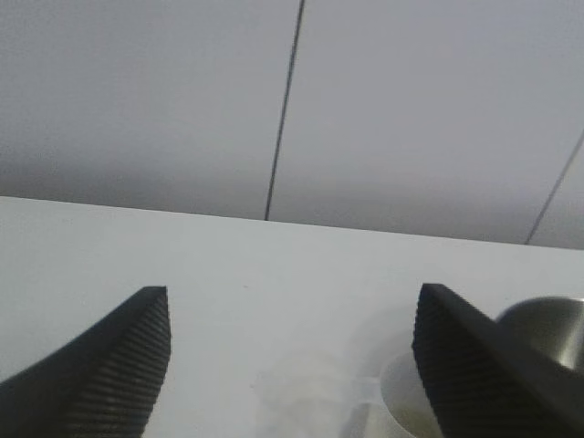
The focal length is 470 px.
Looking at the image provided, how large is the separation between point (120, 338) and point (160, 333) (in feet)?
0.07

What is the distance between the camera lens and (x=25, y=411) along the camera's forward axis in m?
0.07

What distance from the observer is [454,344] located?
0.325 feet

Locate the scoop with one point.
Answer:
(402, 407)

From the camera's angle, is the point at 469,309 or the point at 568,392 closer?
the point at 568,392

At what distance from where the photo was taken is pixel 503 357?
0.277 feet

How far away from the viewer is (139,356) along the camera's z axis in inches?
3.99

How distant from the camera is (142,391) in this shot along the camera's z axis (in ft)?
0.34

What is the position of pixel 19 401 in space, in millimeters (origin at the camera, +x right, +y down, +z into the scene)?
(-41, 29, 70)

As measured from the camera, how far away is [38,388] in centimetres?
7.4

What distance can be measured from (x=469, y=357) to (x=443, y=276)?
40.5cm

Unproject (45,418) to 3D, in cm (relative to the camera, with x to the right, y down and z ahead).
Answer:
(-3.5, 2.9, 6.5)

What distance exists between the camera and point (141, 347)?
102 mm

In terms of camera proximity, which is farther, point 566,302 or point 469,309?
point 566,302

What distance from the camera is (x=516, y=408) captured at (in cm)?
7.4

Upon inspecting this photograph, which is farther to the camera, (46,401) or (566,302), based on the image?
(566,302)

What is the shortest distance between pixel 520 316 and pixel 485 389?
298mm

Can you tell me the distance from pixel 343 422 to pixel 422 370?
0.23 meters
